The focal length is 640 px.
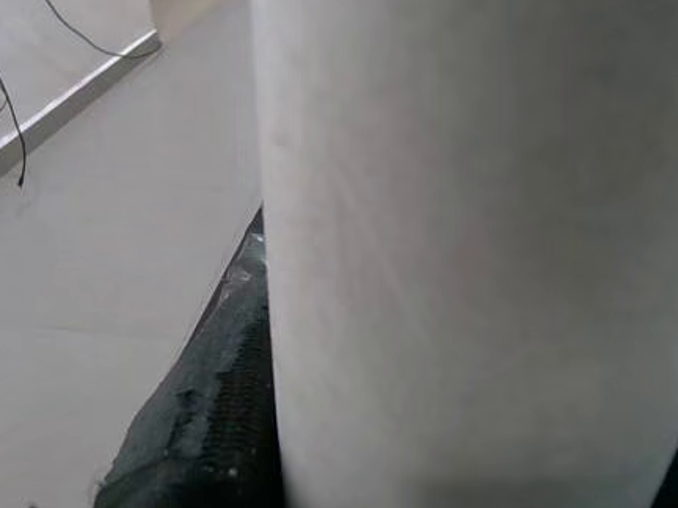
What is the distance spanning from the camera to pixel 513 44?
0.044 metres

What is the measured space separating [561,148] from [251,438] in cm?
3.9

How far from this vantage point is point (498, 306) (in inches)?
2.08

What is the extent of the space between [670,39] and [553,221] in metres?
0.016

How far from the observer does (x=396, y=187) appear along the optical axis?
5.2 cm

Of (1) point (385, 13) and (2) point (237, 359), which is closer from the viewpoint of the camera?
(1) point (385, 13)

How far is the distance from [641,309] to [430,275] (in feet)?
0.060

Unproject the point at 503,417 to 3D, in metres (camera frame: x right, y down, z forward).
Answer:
(0.014, 0.014, 0.053)

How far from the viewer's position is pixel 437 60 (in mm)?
47

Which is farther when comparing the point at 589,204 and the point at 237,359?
the point at 237,359

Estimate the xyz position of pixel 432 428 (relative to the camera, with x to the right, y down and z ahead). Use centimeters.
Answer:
(0.8, 1.5, 5.4)

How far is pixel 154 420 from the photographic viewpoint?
63 mm

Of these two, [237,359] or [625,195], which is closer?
[625,195]

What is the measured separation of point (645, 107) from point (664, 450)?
0.106 ft

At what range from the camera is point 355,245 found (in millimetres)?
56

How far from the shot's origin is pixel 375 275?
5.5 centimetres

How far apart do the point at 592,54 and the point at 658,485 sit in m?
0.041

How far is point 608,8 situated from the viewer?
0.136 feet

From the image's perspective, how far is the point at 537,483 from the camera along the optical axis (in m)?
0.054

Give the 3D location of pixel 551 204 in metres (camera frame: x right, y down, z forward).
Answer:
(0.017, -0.004, 0.048)
